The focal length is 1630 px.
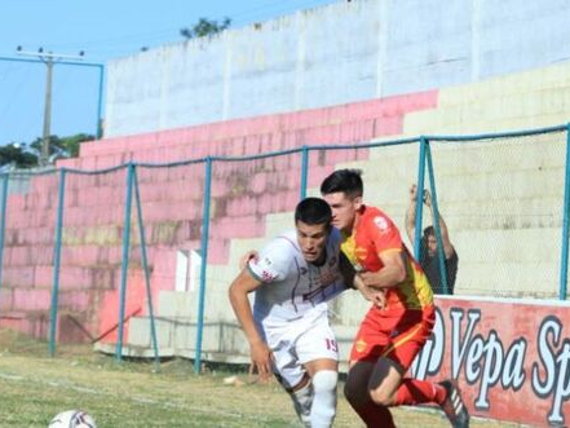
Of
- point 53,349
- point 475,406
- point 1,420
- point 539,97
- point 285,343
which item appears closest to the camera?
point 285,343

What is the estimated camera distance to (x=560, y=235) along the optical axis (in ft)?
57.1

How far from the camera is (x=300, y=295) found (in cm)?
1033

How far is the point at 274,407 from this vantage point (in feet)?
53.1

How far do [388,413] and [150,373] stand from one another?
11.1 meters

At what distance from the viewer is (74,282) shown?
28839 millimetres

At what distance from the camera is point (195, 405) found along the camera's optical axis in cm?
1602

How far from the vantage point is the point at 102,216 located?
91.3 ft

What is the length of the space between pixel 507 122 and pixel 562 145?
3.62 meters

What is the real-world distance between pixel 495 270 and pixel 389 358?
303 inches

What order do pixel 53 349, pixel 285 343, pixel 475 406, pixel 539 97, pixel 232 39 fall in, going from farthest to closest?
pixel 232 39 → pixel 53 349 → pixel 539 97 → pixel 475 406 → pixel 285 343

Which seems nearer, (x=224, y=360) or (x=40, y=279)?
(x=224, y=360)

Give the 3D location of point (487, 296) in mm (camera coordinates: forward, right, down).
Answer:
(16177, 2016, 822)

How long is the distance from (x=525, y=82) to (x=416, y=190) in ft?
16.9

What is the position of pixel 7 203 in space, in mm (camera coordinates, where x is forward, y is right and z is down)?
(31807, -5444, -203)

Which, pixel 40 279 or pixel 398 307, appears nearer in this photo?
pixel 398 307

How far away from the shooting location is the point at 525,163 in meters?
17.4

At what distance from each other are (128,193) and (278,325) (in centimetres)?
1451

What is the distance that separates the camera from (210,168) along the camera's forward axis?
22.3 metres

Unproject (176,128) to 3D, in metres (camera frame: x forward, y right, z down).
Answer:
(33.10, -2.21, -1.74)

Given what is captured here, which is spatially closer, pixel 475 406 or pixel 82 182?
pixel 475 406

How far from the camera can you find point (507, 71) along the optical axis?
2325cm

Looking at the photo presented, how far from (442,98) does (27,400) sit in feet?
32.6
